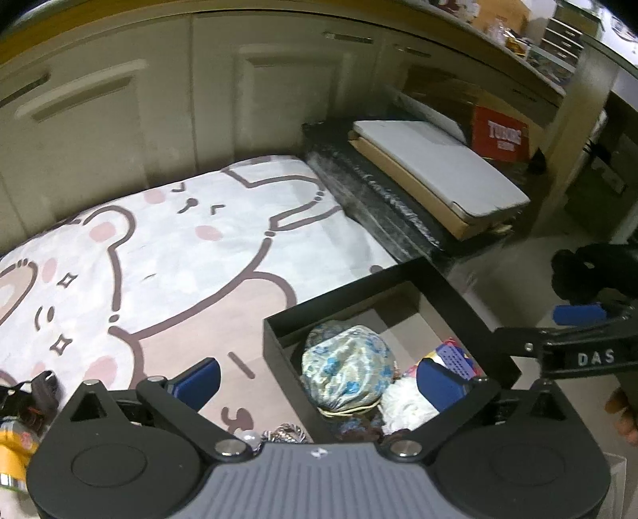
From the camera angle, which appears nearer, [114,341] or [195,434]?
[195,434]

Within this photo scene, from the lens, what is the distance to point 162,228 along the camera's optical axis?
36.5cm

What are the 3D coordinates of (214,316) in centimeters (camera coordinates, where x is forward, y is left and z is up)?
(31.3, 12.3, -4.2)

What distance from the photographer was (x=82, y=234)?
0.32 m

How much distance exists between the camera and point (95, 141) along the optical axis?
0.29 metres

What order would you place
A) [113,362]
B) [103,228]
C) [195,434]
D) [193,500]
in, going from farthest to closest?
[103,228]
[113,362]
[195,434]
[193,500]

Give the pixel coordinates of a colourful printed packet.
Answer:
(454, 355)

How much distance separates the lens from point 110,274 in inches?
11.92

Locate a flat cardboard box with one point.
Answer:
(438, 171)

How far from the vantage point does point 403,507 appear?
0.131 feet

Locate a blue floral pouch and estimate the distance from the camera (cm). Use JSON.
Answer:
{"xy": [347, 367], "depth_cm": 25.9}

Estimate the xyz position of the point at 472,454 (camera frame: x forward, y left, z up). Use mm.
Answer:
(50, -32, -38)

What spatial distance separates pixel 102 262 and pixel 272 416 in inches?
11.41

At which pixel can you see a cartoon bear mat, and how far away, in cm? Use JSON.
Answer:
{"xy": [159, 259], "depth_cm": 33.6}

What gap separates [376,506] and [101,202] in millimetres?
517

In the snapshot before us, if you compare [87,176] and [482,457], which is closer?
[482,457]

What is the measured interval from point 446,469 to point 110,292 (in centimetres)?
37.2

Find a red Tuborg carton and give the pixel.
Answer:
[500,133]

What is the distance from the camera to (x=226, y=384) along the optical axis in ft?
0.88

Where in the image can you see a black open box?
[351,287]

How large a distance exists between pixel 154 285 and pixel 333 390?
239 mm

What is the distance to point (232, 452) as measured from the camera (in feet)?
0.18

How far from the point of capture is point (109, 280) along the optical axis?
29.9cm
